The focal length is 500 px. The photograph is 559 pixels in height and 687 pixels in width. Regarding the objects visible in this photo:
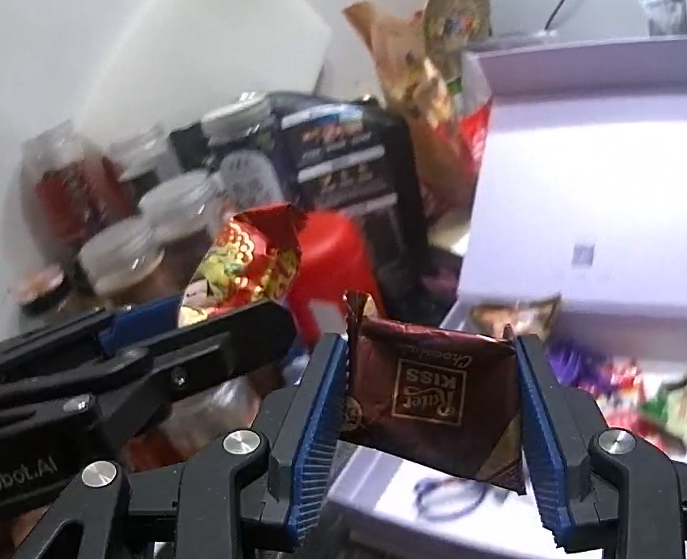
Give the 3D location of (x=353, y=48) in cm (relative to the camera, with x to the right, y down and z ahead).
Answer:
(0.7, -37.4, 74.8)

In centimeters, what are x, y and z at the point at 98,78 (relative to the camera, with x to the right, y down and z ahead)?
(-26.1, -19.3, 43.7)

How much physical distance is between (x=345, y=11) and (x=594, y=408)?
19.88 inches

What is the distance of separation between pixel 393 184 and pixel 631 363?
0.28 metres

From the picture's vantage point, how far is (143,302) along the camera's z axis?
0.33m

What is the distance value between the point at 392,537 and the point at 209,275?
0.23 m

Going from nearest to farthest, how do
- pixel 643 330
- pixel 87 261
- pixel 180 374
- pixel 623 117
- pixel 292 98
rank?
1. pixel 180 374
2. pixel 87 261
3. pixel 643 330
4. pixel 623 117
5. pixel 292 98

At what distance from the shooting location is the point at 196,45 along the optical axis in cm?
50.2

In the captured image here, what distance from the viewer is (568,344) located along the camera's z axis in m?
0.38

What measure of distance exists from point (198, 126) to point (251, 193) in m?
0.14

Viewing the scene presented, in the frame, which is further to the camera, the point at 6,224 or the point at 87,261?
the point at 6,224

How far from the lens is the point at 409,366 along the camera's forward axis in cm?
11.3

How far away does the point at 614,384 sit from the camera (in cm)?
34.7

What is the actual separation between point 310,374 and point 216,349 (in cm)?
3.8

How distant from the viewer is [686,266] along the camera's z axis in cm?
32.3

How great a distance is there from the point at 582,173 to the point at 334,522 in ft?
1.18

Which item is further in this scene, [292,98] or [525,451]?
[292,98]

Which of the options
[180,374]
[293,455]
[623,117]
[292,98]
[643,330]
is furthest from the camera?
[292,98]

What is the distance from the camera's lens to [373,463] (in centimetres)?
34.1

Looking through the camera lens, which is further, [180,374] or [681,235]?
[681,235]

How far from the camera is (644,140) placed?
0.37 m

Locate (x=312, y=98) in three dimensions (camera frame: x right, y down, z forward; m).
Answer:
(-0.034, -0.175, 0.463)

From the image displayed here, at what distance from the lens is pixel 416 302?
539 mm
